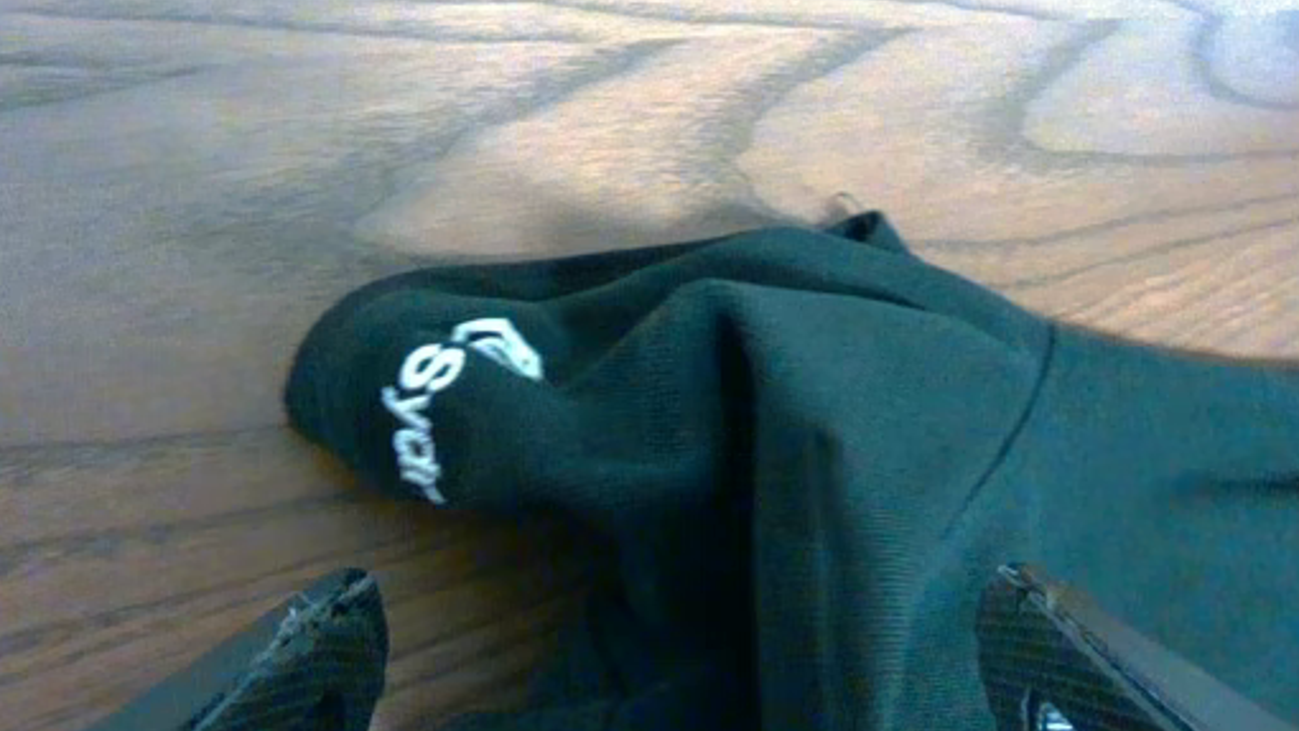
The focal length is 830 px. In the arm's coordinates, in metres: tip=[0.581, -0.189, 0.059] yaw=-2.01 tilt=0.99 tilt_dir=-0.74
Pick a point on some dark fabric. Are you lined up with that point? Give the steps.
Dark fabric: at (757, 482)
Going straight down, the gripper lands at: (535, 649)
Error right in the picture ~ 0.030 m
Error up in the picture ~ 0.027 m
Picture right, in the arm's axes = (cos(yaw), sin(yaw)) = (cos(-2.01), sin(-2.01)) = (-0.425, -0.905)
Picture up, in the arm's axes = (-sin(yaw), cos(yaw)) = (0.905, -0.425)
Move = error right * picture right + error up * picture up = 0.030 * (-0.425, -0.905) + 0.027 * (0.905, -0.425) = (0.012, -0.039) m
Goal = tip + move = (0.581, -0.189) + (0.012, -0.039) = (0.593, -0.228) m
Length of the move = sqrt(0.012**2 + (-0.039)**2) = 0.041 m
Lined up (within 0.02 m)? 0.041 >= 0.02, so no
